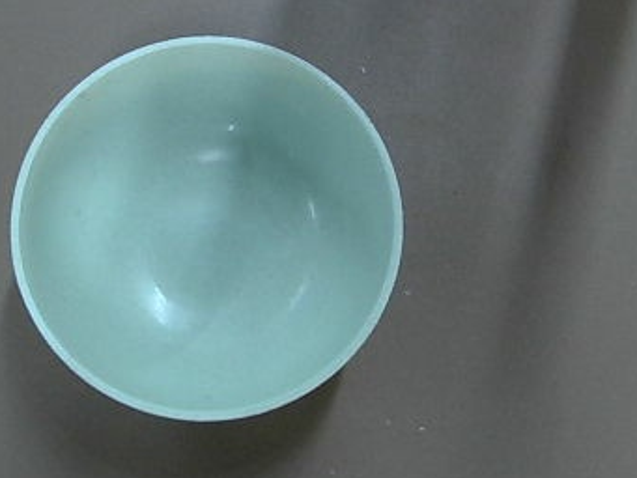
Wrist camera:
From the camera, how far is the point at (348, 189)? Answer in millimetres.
Roughly 324 mm.
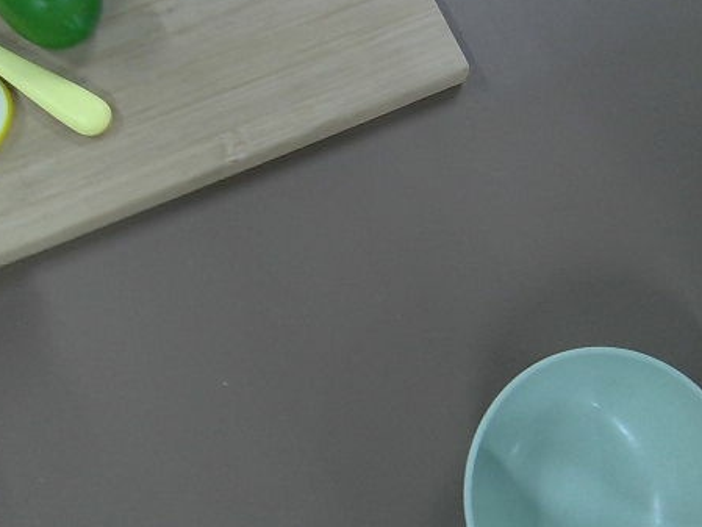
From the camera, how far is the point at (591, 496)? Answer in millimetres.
Roughly 388 mm.
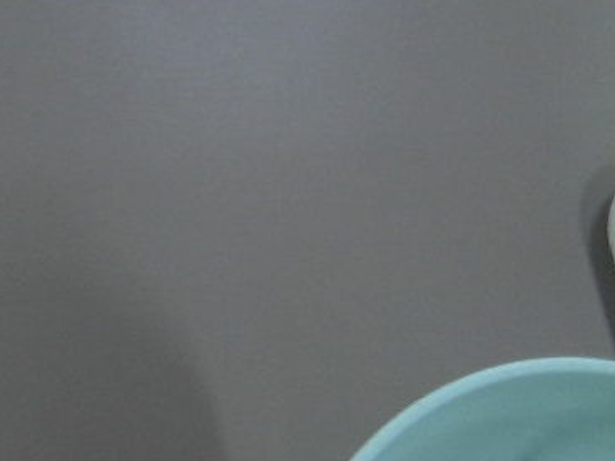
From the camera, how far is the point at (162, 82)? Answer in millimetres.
Roughly 313 mm.
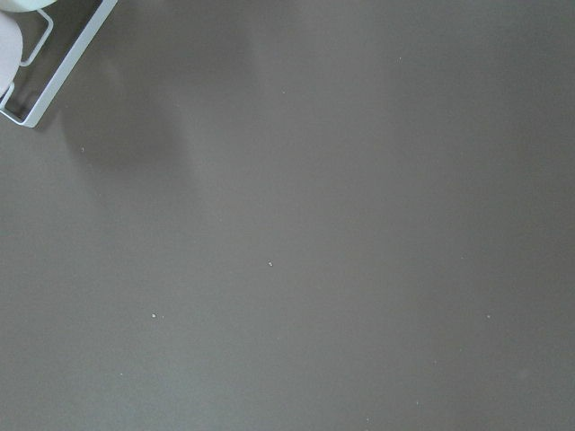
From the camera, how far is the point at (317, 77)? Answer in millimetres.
Roughly 346 mm.
